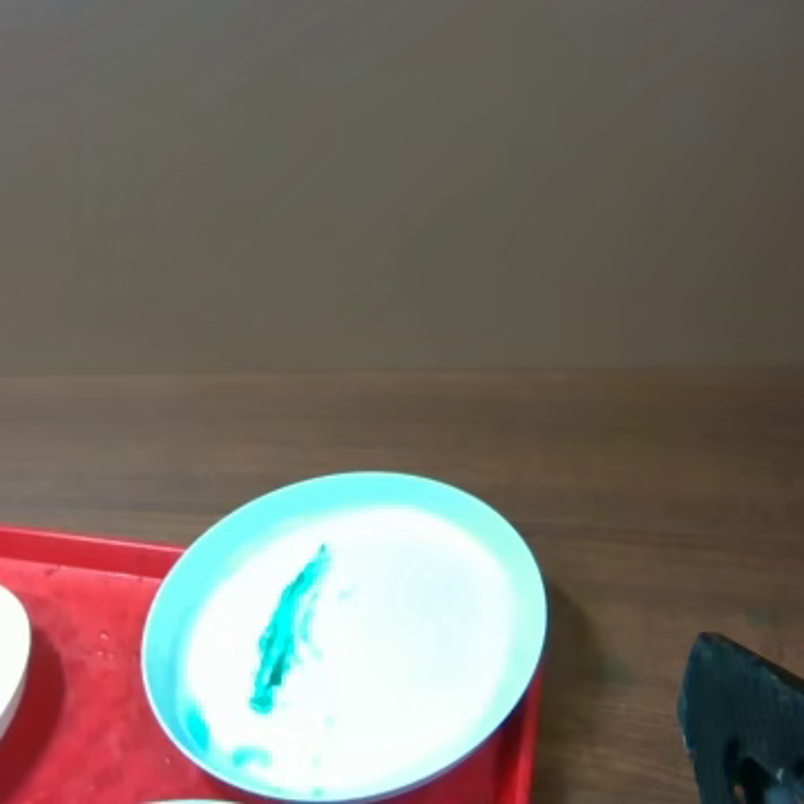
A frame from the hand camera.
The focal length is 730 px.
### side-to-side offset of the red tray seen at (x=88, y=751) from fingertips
left by 4.2 inches

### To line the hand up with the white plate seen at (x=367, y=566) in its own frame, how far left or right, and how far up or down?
right by 0.6 inches / down by 6.3 inches

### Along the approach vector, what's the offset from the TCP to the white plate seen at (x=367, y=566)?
~9.1 inches

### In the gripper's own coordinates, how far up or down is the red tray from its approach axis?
down by 7.7 inches

